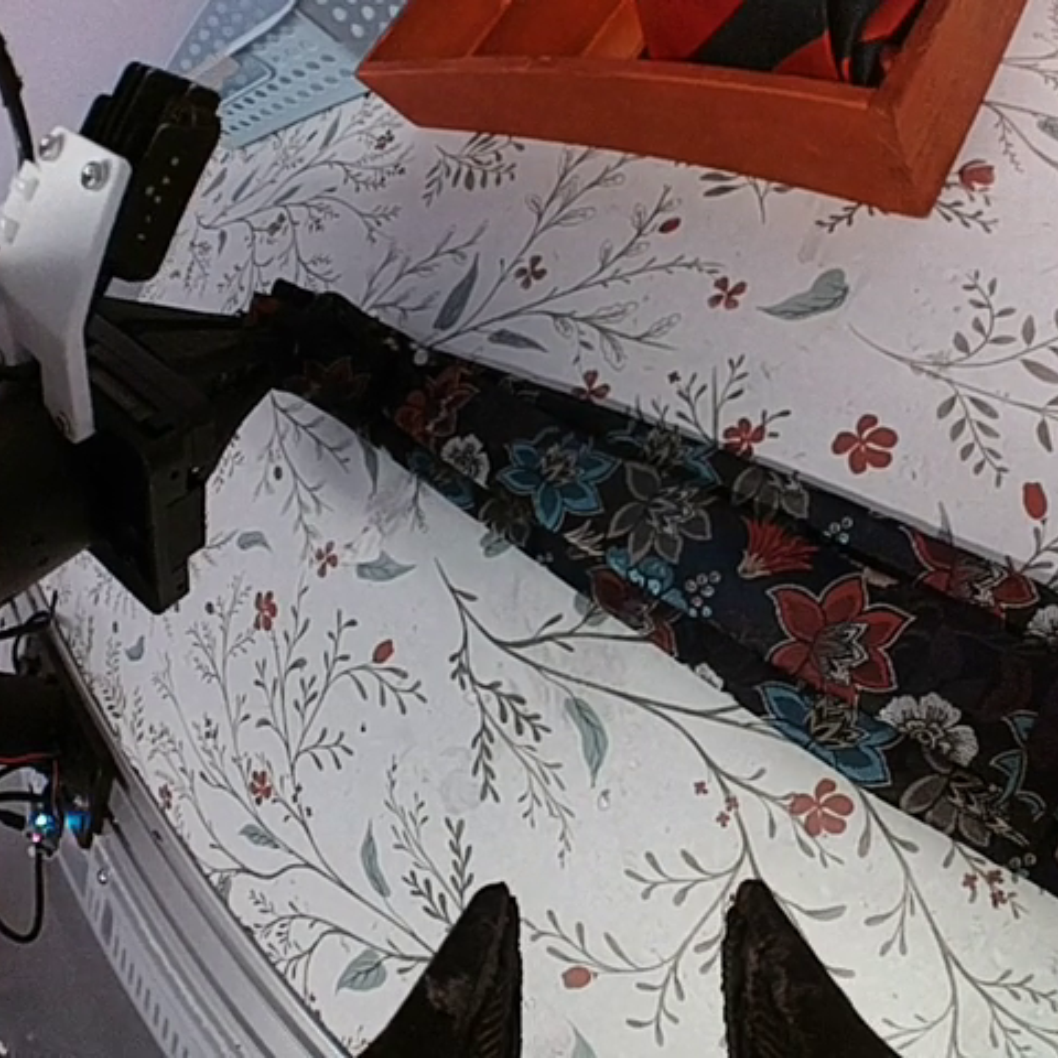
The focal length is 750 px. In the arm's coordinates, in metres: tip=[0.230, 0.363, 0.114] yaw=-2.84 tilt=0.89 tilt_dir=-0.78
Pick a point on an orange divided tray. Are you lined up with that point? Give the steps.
Orange divided tray: pixel (521, 67)
Spot straight below the gripper: (820, 831)
Gap right in the picture ≈ -0.056 m
Gap up in the picture ≈ 0.247 m
Picture right, in the arm's axes = (cos(yaw), sin(yaw)) = (cos(-2.84), sin(-2.84)) = (-0.955, -0.297)
Picture up, in the arm's axes = (-sin(yaw), cos(yaw)) = (0.297, -0.955)
Move = gap right × picture right + gap up × picture up = -0.056 × (-0.955, -0.297) + 0.247 × (0.297, -0.955) = (0.127, -0.219) m
Goal = tip + move = (0.230, 0.363) + (0.127, -0.219) = (0.357, 0.144) m
Distance to move = √(0.127² + (-0.219)²) = 0.253 m
Lined up (within 0.02 m)? 0.253 ≥ 0.02, so no
